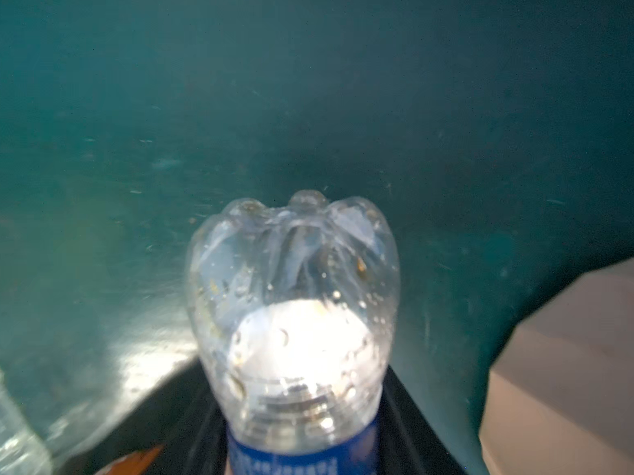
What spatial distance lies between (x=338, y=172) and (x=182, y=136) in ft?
0.240

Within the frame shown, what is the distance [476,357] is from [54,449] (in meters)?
0.238

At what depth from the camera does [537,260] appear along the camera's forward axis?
0.142 metres

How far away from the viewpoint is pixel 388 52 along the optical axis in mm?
116

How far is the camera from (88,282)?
130 millimetres

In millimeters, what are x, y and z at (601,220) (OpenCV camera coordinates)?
(129, -8, 139)

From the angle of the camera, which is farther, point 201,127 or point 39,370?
point 39,370

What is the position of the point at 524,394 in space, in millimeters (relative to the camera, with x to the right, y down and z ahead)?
(85, 61, 128)

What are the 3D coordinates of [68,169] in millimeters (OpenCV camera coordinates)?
(-119, -30, 117)

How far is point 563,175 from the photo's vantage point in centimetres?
13.3

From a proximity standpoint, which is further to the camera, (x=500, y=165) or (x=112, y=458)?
(x=112, y=458)

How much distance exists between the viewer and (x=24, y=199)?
0.118 m

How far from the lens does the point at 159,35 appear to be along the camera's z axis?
0.353ft

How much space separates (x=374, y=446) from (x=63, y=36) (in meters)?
0.184

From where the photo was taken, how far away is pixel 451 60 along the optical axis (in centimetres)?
11.9

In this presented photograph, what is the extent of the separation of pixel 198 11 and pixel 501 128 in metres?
0.140

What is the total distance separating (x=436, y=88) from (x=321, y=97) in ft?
0.163

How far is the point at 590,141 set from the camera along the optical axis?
13.1 centimetres

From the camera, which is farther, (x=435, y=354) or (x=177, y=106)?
(x=435, y=354)

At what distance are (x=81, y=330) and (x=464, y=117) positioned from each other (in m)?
0.212

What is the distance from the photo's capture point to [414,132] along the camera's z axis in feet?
0.409
